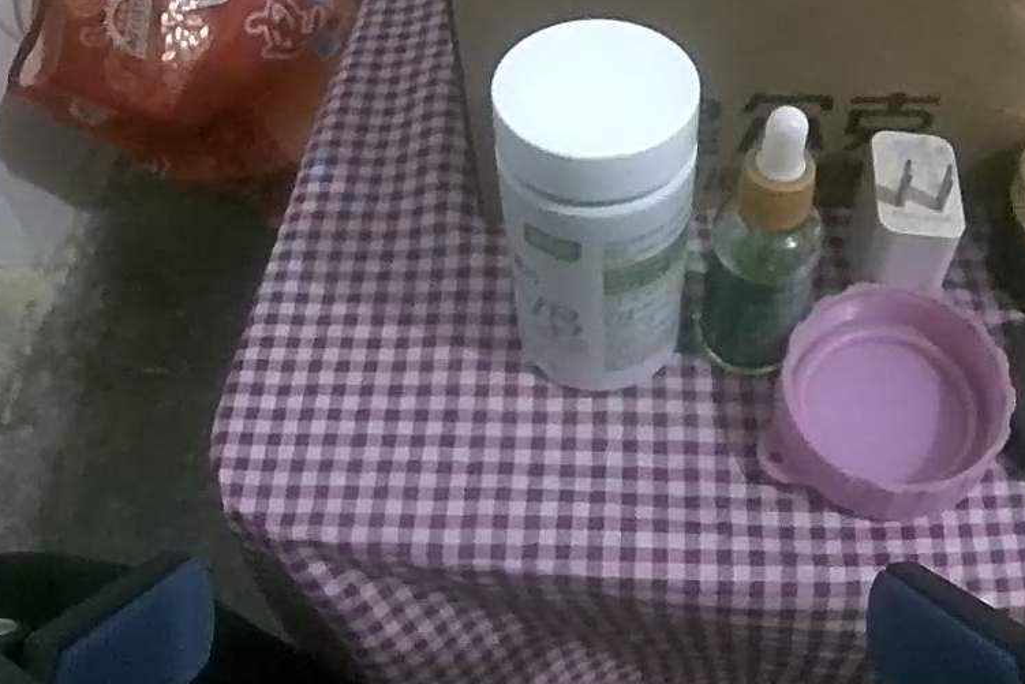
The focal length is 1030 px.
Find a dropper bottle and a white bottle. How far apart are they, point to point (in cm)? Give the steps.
Dropper bottle: at (767, 238), depth ≈ 25.9 cm
White bottle: at (593, 103), depth ≈ 22.6 cm
Offset across the image ≈ 5.4 cm
Depth offset = 25.9 - 22.6 = 3.3 cm
Distance = √(offset across the image² + depth offset²) = √(5.4² + 3.3²) = 6.3 cm
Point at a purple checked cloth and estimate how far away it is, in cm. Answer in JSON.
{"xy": [571, 583], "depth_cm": 26.9}
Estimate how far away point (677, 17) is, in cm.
26.2
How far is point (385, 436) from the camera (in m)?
0.292
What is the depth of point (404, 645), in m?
0.312
